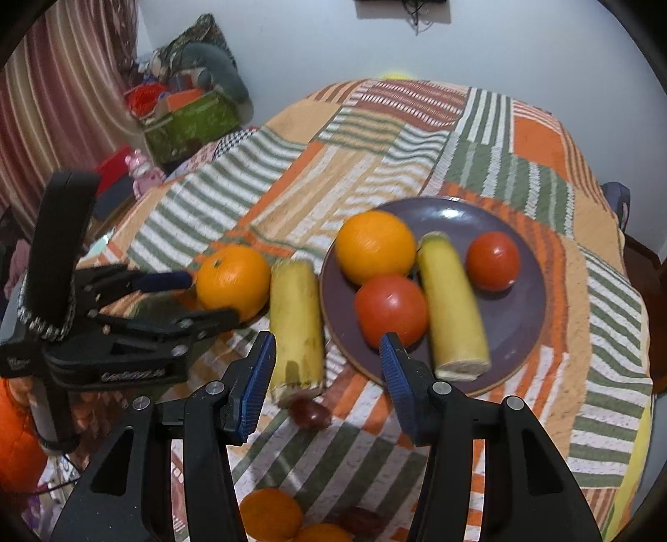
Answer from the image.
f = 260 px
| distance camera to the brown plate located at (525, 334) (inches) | 5.6 |
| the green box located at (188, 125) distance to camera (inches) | 40.9 |
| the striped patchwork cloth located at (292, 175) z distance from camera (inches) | 13.0 |
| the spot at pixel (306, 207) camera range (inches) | 11.1 |
